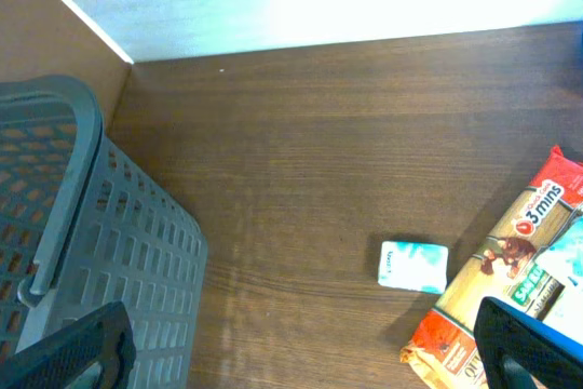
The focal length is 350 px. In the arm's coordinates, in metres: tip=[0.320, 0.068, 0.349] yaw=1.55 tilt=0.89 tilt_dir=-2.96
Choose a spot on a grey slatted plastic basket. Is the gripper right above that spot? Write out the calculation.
Grey slatted plastic basket: pixel (80, 239)
Spot straight below the gripper: (376, 341)
Gap right in the picture ≈ -0.189 m
Gap up in the picture ≈ 0.061 m
Picture right, in the arm's axes = (cos(yaw), sin(yaw)) = (cos(1.55), sin(1.55)) = (0.021, 1.000)
Picture up, in the arm's axes = (-sin(yaw), cos(yaw)) = (-1.000, 0.021)
Move = gap right × picture right + gap up × picture up = -0.189 × (0.021, 1.000) + 0.061 × (-1.000, 0.021) = (-0.065, -0.188) m
Goal = tip + move = (0.320, 0.068) + (-0.065, -0.188) = (0.255, -0.120) m
Length of the move = √((-0.065)² + (-0.188)²) = 0.199 m
Lined up (within 0.02 m)? 0.199 ≥ 0.02, so no
